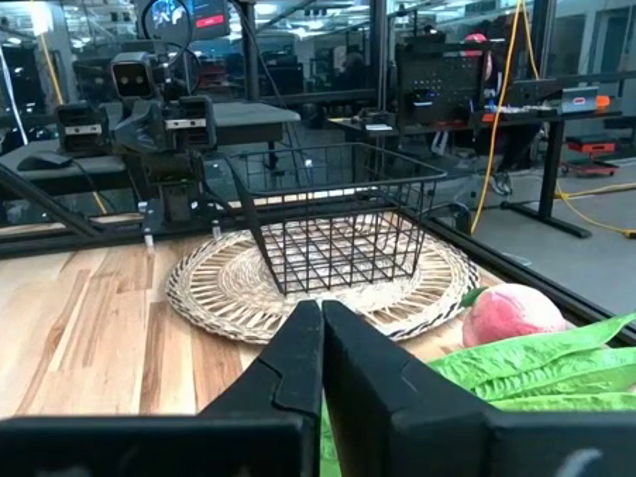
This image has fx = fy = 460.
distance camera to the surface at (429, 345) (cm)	43.0
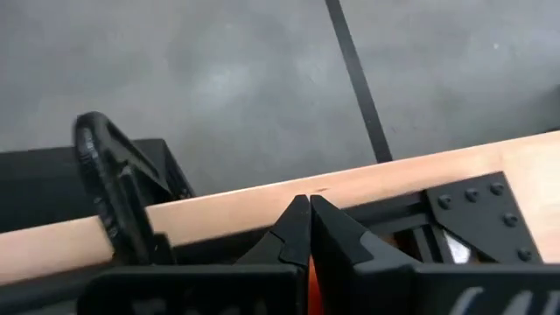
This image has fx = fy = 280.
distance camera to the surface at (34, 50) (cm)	95.1
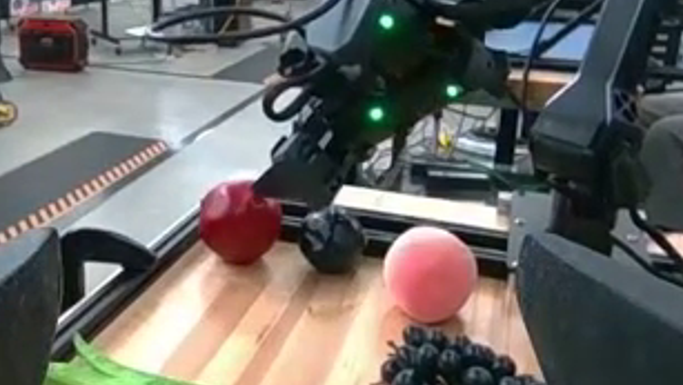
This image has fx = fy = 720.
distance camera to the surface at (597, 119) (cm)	62.3
